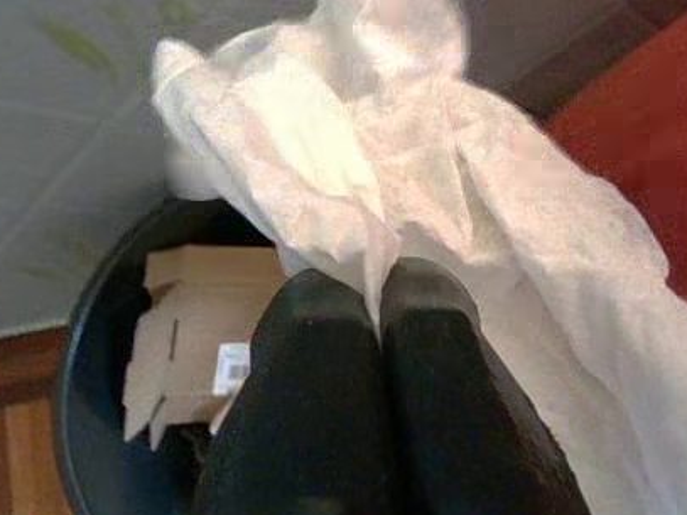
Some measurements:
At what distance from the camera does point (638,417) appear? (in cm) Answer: Point (638,417) sits about 9.6 centimeters away.
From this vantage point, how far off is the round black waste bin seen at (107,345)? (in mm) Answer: Its depth is about 466 millimeters.
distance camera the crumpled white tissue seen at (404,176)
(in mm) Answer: 106 millimeters or so.
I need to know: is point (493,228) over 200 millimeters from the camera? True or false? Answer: false
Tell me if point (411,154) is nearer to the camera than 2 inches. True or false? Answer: false
